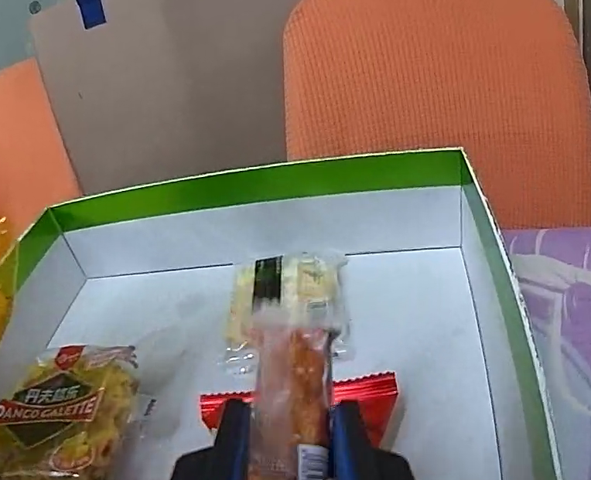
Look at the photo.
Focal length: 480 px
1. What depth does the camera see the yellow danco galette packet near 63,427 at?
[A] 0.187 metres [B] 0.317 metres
[A] 0.187 metres
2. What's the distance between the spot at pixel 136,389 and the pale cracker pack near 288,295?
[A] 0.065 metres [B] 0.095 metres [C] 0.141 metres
[B] 0.095 metres
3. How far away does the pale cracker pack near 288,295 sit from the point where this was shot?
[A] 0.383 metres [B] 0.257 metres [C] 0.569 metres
[B] 0.257 metres
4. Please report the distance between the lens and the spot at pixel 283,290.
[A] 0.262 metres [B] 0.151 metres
[A] 0.262 metres
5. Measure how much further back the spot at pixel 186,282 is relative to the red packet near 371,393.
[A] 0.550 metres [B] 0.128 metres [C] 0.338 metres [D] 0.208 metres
[B] 0.128 metres
